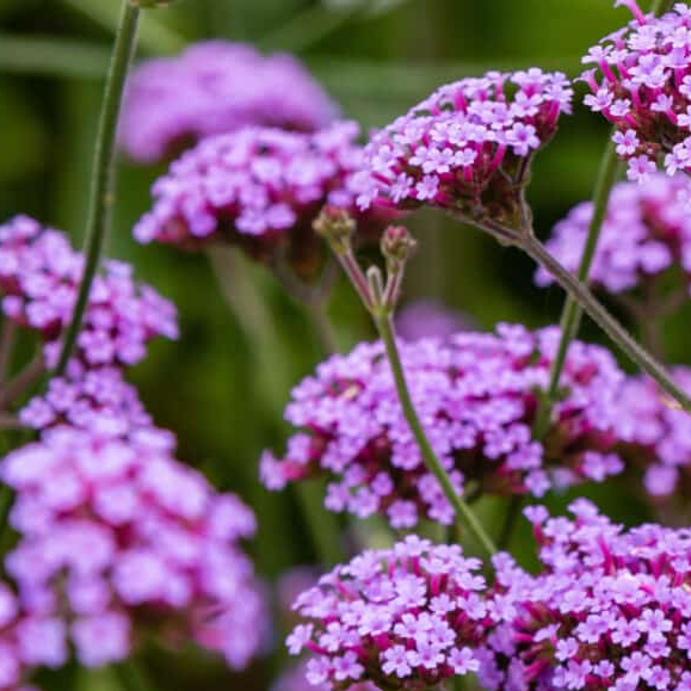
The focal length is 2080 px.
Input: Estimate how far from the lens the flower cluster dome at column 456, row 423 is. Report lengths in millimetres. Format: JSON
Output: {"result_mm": 303}
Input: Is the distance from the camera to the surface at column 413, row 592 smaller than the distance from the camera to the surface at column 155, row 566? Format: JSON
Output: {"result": false}
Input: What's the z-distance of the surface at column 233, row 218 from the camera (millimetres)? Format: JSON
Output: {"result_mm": 340}
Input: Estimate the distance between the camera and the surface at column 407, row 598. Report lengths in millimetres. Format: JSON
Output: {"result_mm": 265}
